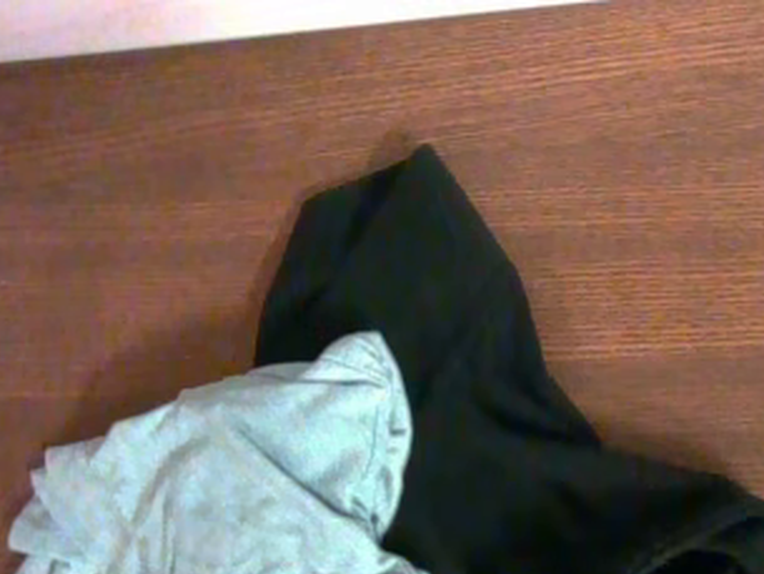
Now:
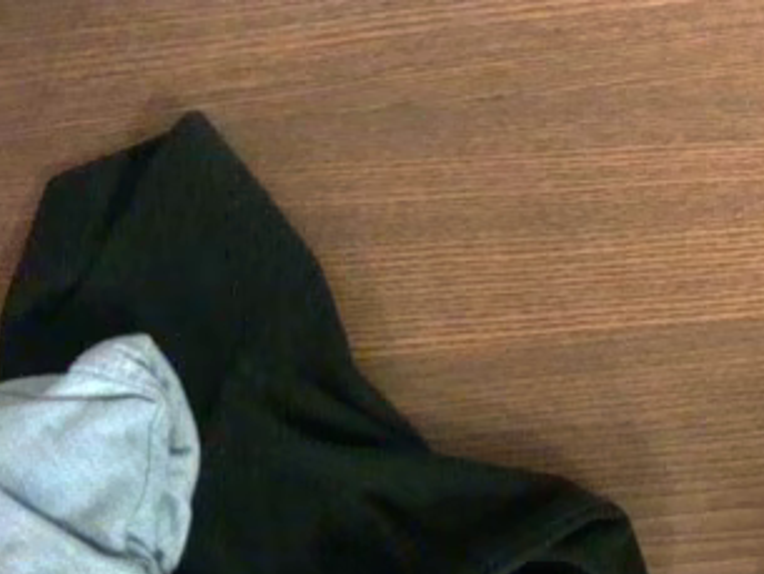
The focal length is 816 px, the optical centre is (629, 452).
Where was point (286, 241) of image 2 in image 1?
[494, 257]
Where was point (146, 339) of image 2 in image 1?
[377, 335]
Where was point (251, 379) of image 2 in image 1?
[458, 374]
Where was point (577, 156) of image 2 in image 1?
[751, 187]
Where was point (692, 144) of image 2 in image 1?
out of view
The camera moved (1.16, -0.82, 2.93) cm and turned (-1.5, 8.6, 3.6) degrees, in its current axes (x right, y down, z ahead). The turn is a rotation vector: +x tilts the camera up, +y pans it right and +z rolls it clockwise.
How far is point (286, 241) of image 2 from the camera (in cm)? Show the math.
Match in image 1: (494, 257)
Lens distortion: small
With the camera's turn undone = (494, 257) rotated by (1.5, -8.6, -3.6) degrees = (349, 239)
Shift in x = 349 - 286 = 63 px
Pixels from centre = 349 - 629 = -280 px
Depth = (focal length * move right - pixels from centre * move ahead) / shift = (816 * 1.16 - (-280) * 2.93) / 63 = (946.56 - (-820.4)) / 63 = 1766.96 / 63 = 28.0 cm
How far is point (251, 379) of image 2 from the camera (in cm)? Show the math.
Match in image 1: (458, 374)
Lens distortion: small
With the camera's turn undone = (458, 374) rotated by (1.5, -8.6, -3.6) degrees = (319, 364)
Shift in x = 319 - 251 = 68 px
Pixels from centre = 319 - 629 = -310 px
Depth = (focal length * move right - pixels from centre * move ahead) / shift = (816 * 1.16 - (-310) * 2.93) / 68 = (946.56 - (-908.3)) / 68 = 1854.86 / 68 = 27.3 cm
